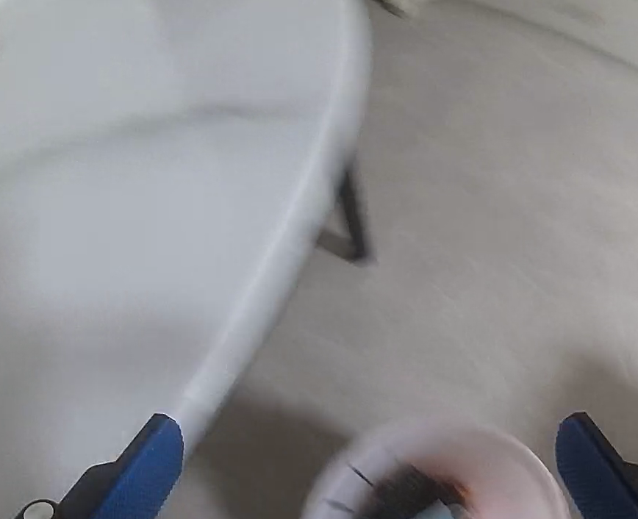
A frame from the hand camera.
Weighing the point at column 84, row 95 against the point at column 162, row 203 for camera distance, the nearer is the point at column 162, row 203.
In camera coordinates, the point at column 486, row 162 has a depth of 1228 millimetres.
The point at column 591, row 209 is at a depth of 1104 millimetres.
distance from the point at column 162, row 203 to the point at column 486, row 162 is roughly 1126 millimetres
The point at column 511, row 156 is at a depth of 1231 millimetres.
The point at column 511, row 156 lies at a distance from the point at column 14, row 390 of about 1311 millimetres.
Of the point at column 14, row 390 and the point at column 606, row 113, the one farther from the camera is the point at column 606, row 113.
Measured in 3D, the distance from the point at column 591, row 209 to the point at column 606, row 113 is 474 millimetres.
